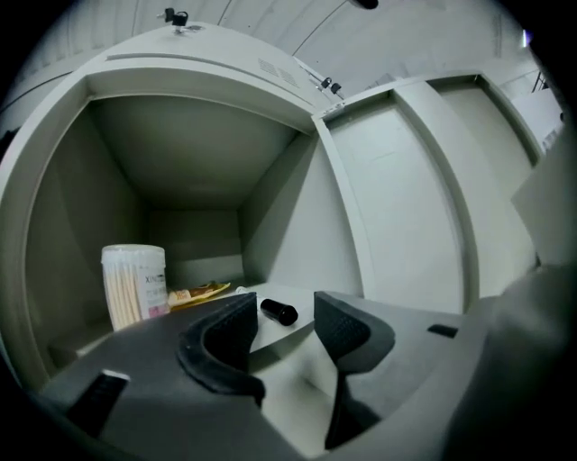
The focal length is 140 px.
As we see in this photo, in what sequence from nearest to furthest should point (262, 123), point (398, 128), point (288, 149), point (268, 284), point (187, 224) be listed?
point (398, 128) < point (262, 123) < point (288, 149) < point (268, 284) < point (187, 224)

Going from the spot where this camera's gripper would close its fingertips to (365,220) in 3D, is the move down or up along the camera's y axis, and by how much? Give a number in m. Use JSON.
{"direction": "up", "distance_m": 0.063}

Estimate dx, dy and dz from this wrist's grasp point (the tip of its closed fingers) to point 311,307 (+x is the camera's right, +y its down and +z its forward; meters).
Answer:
(0.015, 0.025, 0.016)

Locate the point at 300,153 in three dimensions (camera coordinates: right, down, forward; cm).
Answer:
(1.8, -11.4, 18.7)

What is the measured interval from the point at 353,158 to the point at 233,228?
416mm

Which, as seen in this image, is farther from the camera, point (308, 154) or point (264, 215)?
point (264, 215)

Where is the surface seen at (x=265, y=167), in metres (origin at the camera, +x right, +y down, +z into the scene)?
(-0.048, -0.128, 0.264)

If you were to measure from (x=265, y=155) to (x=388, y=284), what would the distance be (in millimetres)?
257

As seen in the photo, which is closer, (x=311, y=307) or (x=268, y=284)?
(x=311, y=307)

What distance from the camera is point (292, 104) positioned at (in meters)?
0.119

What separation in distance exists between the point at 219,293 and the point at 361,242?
238 mm

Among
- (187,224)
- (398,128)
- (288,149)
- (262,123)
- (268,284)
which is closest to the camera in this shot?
(398,128)

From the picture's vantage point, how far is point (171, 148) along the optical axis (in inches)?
5.70

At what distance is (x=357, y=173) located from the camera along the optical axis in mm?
125

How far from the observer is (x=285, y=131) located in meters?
0.175

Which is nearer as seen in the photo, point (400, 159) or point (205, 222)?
point (400, 159)

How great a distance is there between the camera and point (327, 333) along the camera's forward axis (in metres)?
0.077

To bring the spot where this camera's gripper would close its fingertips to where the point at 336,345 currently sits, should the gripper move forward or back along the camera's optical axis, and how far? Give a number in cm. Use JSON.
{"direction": "back", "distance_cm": 4.3}

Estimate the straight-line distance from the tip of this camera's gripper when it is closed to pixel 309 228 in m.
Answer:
0.093

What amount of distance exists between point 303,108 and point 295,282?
24.2 cm

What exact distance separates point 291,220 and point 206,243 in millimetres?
317

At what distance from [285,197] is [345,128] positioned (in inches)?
5.33

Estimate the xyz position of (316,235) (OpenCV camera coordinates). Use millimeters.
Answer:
(36, 7, 171)

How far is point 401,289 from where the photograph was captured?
0.095 metres

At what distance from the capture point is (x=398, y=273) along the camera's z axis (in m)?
0.098

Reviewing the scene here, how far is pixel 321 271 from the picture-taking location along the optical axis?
166 mm

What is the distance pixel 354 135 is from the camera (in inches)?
4.89
